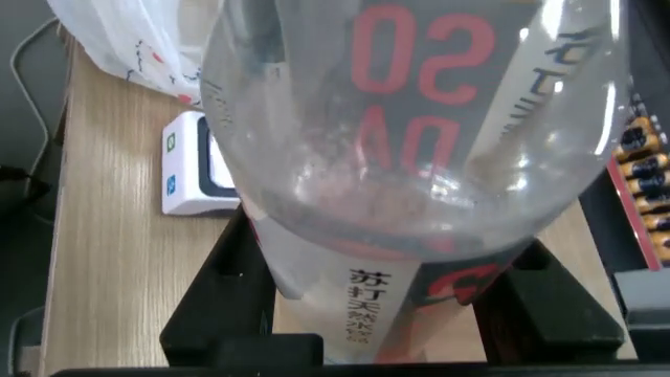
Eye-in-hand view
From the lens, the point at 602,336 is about six centimetres away.
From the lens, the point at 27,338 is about seventy-six centimetres away.
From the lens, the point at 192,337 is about seven centimetres away.
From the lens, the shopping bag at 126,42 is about thirty-three centimetres away.
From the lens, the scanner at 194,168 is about thirty-three centimetres away.
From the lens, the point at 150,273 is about thirty-two centimetres away.
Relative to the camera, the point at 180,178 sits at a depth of thirty-three centimetres.
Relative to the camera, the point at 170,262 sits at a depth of thirty-four centimetres.
